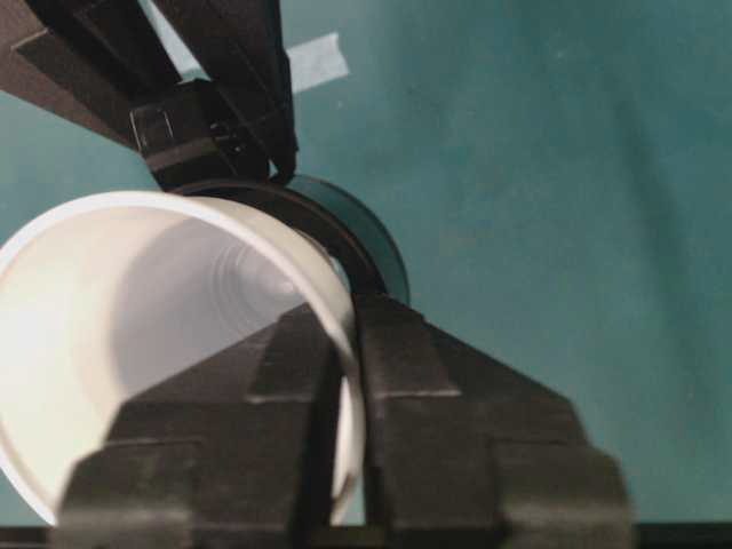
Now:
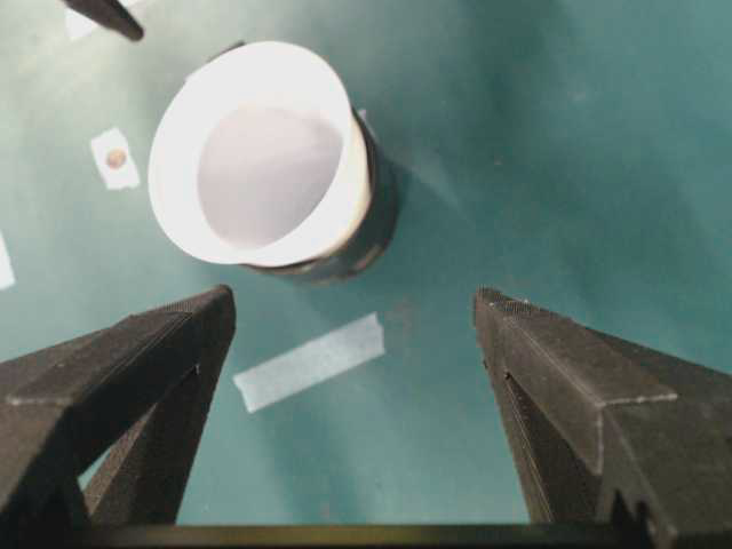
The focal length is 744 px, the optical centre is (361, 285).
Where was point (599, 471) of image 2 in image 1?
on the gripper
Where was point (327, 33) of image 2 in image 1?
out of view
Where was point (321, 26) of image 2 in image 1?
out of view
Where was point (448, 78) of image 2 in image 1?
[425, 18]
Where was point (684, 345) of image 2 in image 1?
[610, 318]
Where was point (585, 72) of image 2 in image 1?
[564, 34]
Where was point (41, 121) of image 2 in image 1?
out of view
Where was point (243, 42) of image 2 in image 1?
out of view
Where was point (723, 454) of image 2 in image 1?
on the gripper
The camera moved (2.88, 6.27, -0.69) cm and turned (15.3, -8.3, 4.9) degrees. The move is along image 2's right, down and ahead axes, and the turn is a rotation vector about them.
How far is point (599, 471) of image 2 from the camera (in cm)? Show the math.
In image 1: it moves with the camera, so can't triangulate
Depth ≈ 9.3 cm
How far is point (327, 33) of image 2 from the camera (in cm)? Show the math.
In image 1: out of view, so can't triangulate
Depth ≈ 35.0 cm
